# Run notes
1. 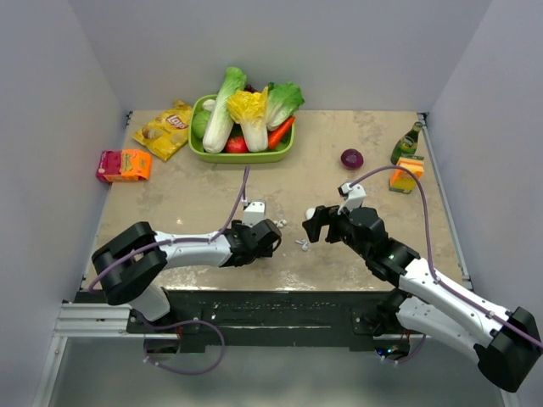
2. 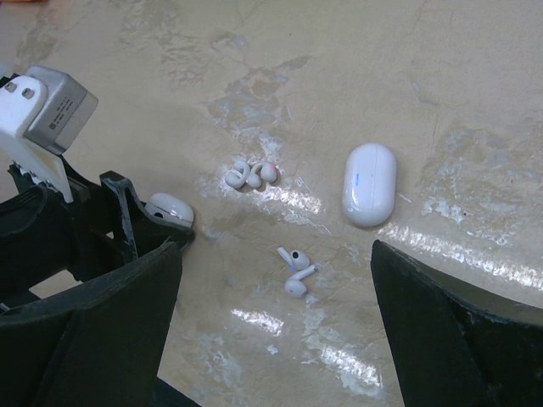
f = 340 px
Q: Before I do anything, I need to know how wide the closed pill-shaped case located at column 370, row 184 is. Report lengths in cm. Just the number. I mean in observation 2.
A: 3.9
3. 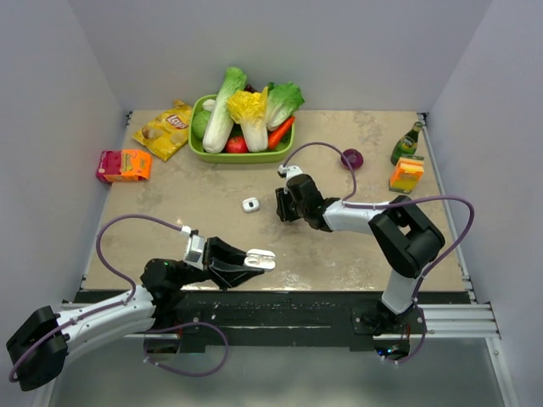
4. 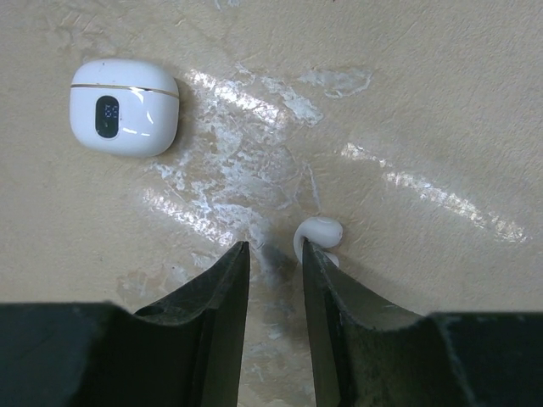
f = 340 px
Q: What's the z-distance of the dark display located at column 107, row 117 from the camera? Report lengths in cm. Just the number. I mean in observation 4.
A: 15.1
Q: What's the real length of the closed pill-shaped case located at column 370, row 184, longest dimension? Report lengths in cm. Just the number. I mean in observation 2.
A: 6.5
